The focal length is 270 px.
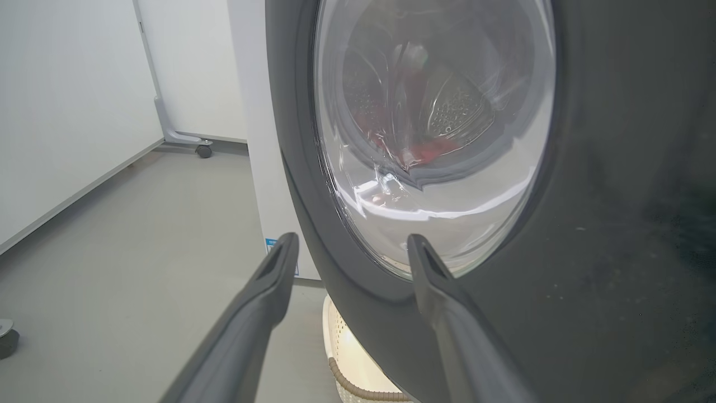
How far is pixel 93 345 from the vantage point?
385 mm

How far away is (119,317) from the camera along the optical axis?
427mm

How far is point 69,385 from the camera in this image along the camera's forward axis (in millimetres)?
339

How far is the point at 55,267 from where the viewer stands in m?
0.452

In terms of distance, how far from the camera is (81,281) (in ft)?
1.471

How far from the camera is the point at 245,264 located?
57.4cm

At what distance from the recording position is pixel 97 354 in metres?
0.377

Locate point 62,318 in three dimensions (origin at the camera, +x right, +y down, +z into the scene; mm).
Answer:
(-460, 163, 397)

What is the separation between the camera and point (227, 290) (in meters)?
0.517

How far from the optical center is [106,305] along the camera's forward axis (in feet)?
1.419
